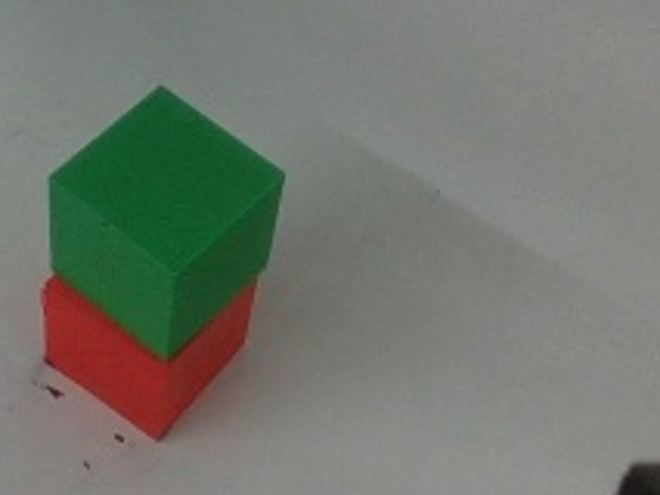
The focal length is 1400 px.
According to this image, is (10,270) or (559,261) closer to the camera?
(10,270)

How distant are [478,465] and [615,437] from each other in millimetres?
51

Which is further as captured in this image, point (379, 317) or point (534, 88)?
point (534, 88)

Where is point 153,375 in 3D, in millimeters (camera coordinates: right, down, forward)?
(-54, 40, 435)

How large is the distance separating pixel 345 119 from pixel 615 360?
137mm

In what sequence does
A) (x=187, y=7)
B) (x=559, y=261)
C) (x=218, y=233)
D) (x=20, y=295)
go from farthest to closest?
(x=187, y=7)
(x=559, y=261)
(x=20, y=295)
(x=218, y=233)

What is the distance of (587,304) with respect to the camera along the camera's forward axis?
0.54 metres

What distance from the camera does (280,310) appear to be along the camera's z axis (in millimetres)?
508

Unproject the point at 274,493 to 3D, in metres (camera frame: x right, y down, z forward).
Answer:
(-0.018, 0.081, 0.465)

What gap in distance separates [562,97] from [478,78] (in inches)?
1.35

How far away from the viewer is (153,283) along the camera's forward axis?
15.44 inches

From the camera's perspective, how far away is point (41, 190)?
51.7 centimetres

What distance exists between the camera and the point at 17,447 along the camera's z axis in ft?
1.49

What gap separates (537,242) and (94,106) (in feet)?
0.58

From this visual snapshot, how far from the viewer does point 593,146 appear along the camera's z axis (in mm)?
586

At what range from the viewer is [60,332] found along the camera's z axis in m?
0.45

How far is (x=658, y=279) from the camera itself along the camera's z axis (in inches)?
21.75

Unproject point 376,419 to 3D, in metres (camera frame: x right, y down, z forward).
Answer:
(0.015, 0.059, 0.490)

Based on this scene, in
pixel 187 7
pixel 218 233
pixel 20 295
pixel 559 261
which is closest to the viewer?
pixel 218 233

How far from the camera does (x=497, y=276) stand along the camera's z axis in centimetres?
53.7

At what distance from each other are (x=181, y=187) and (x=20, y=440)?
0.387 ft

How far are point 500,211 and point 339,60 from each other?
9.4 centimetres

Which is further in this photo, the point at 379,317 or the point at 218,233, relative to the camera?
the point at 379,317
